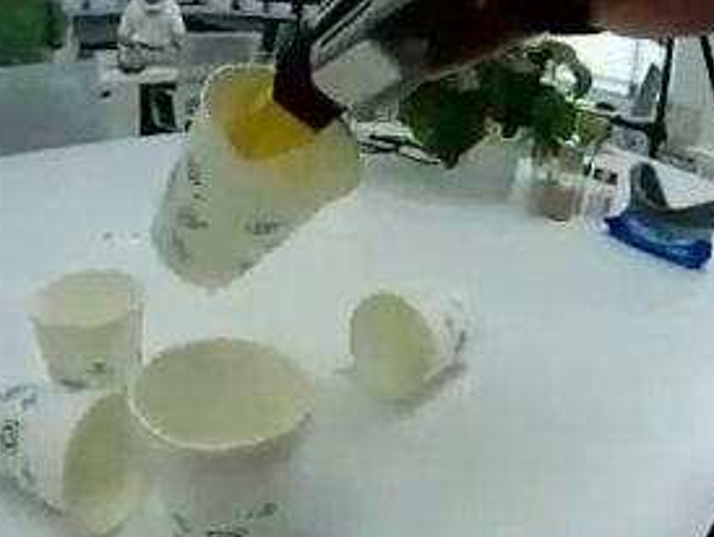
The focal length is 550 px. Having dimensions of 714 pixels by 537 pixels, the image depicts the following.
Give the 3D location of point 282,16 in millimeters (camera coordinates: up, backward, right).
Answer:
(2270, -4570, -640)

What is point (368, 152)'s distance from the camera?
1143mm

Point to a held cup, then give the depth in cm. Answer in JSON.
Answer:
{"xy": [243, 186], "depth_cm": 20.6}

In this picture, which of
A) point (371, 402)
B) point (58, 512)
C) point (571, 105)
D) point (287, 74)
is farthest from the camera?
point (571, 105)

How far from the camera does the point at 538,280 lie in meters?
0.607

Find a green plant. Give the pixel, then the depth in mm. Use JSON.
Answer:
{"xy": [512, 105], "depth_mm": 822}

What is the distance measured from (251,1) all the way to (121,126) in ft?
8.987

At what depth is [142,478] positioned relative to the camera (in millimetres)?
270

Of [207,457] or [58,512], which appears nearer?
[207,457]

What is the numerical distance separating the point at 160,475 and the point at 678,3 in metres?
0.275

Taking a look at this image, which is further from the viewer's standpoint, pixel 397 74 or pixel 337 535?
pixel 337 535

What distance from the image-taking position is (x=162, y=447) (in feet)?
0.646

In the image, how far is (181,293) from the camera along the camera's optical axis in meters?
0.486

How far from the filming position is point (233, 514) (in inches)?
8.25

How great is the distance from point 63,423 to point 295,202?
0.493 ft

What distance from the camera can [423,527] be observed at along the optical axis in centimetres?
27.2

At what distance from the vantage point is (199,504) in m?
0.206

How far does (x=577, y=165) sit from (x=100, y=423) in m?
0.817

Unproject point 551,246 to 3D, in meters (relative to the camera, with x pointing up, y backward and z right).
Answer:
(0.033, -0.727, 0.267)
